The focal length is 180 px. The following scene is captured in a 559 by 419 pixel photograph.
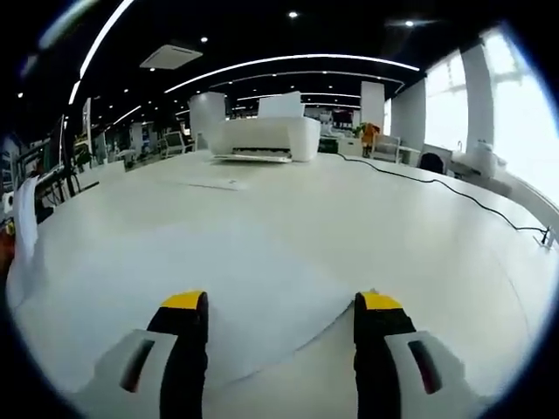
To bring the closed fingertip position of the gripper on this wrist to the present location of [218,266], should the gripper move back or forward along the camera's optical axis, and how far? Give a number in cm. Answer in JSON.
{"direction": "forward", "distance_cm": 2.0}

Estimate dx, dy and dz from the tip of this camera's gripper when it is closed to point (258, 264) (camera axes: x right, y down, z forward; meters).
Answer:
(-0.030, -0.010, 0.024)

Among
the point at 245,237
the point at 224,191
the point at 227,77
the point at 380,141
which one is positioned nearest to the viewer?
the point at 245,237

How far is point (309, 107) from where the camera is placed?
17.252 ft

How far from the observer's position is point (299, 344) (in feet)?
0.280

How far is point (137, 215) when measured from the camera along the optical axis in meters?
0.237

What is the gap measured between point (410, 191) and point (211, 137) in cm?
67.5

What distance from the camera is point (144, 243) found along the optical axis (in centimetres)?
17.1

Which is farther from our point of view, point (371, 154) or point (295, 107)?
point (371, 154)

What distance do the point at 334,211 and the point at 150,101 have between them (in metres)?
6.754

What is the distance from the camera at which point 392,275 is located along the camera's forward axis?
131 mm

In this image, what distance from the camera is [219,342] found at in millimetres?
84

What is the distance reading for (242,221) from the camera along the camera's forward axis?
0.224m

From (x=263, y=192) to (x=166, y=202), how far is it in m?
0.180

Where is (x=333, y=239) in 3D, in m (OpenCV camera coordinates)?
(0.056, 0.029, 0.187)

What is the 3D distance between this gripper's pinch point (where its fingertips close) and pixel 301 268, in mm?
22

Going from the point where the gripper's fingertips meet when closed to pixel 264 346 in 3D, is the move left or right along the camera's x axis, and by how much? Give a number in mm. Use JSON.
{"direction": "left", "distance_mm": 21}

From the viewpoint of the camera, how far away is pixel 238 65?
3.256 meters

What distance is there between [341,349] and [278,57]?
451.1cm

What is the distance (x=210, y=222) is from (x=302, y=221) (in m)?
0.117

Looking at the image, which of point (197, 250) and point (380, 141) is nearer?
point (197, 250)

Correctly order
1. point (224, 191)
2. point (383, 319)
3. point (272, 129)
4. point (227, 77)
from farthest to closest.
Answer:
point (227, 77) → point (272, 129) → point (224, 191) → point (383, 319)

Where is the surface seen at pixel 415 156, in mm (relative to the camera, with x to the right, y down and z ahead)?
(2133, -874, 2238)

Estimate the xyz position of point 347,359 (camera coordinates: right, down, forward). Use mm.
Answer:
(37, 82, 72)

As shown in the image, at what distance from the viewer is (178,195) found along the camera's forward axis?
319 millimetres

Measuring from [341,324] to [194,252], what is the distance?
0.144 m
